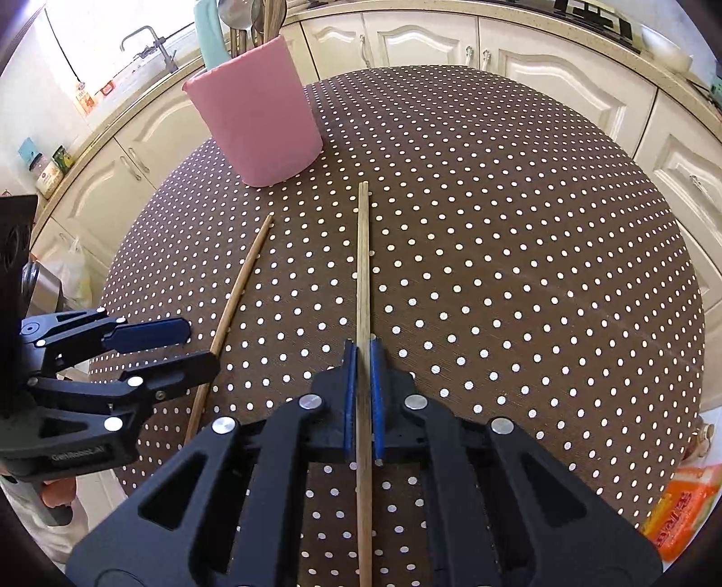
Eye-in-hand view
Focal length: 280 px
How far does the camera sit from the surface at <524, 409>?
10.2 cm

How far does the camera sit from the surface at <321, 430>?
7.0 cm

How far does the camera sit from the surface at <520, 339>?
11.8 cm

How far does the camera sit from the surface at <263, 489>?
4.5 cm

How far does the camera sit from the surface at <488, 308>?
13.0 cm

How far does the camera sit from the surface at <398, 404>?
8.0 cm

